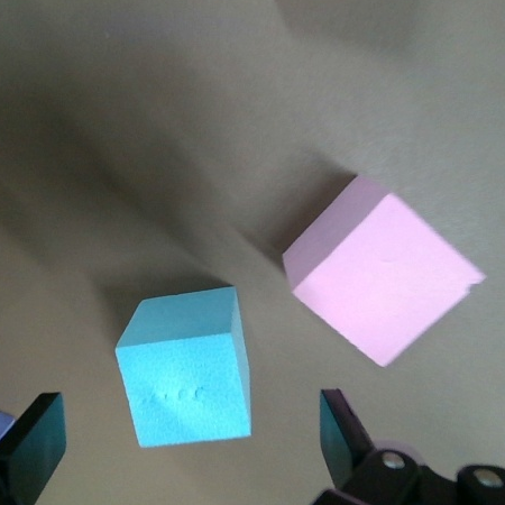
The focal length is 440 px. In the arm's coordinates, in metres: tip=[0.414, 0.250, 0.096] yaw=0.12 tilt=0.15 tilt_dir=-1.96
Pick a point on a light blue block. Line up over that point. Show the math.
Light blue block: pixel (186, 367)
Going straight down, the gripper lands at: (204, 340)
Gap right in the picture ≈ -0.009 m
Gap up in the picture ≈ -0.014 m
Picture right, in the arm's axes = (cos(yaw), sin(yaw)) = (cos(0.12), sin(0.12)) = (0.993, 0.120)
Picture up, in the arm's axes = (-sin(yaw), cos(yaw)) = (-0.120, 0.993)
Move = gap right × picture right + gap up × picture up = -0.009 × (0.993, 0.120) + (-0.014) × (-0.120, 0.993) = (-0.007, -0.015) m
Goal = tip + move = (0.414, 0.250) + (-0.007, -0.015) = (0.407, 0.235) m
Distance to move = √((-0.007)² + (-0.015)²) = 0.017 m
Lined up to begin with (within 0.02 m)? 0.017 < 0.02, so yes
